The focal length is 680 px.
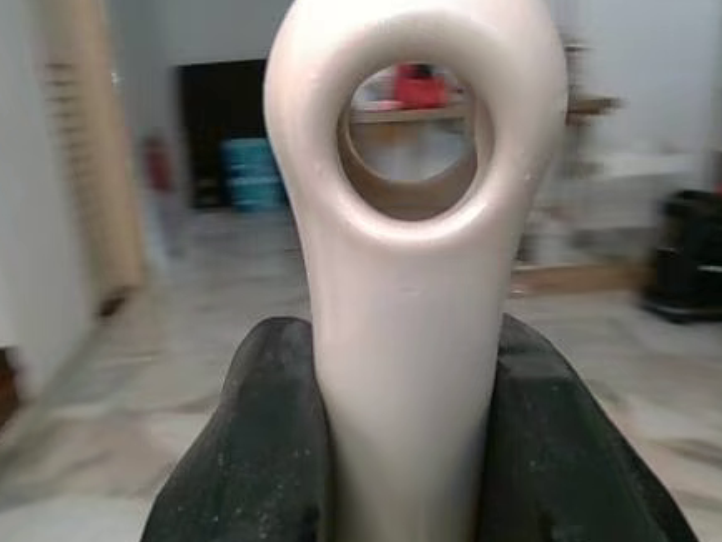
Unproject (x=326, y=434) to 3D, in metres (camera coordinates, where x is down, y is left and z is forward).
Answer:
(0.018, 0.004, 0.074)

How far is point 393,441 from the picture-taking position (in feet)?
0.236

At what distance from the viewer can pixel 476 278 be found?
6.7cm

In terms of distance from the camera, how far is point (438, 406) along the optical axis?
7.1 cm

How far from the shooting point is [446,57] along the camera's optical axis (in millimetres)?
63

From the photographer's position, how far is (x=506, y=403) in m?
0.074

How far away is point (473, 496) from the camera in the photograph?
0.079 m

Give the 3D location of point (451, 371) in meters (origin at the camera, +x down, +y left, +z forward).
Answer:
(0.010, -0.009, 0.070)

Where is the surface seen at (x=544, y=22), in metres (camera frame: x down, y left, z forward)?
(-0.023, -0.017, 0.065)

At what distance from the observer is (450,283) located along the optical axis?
66 millimetres

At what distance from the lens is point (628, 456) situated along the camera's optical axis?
0.068 m

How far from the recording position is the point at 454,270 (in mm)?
66
